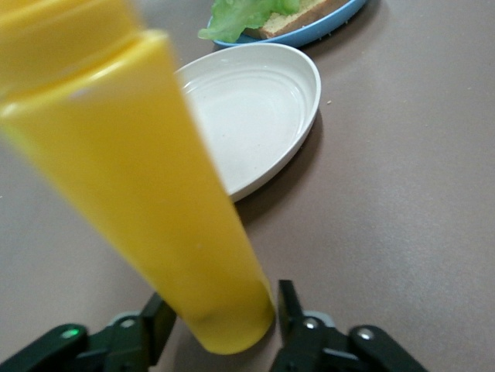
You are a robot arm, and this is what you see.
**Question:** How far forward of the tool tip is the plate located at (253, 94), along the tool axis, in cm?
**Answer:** 11.6

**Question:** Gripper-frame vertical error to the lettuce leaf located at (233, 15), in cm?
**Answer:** up by 23.0

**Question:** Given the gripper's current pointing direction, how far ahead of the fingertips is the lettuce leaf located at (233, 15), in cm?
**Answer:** 19.7

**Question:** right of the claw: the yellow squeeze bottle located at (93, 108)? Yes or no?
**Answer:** no

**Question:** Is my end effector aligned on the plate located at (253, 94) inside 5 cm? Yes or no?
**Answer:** no

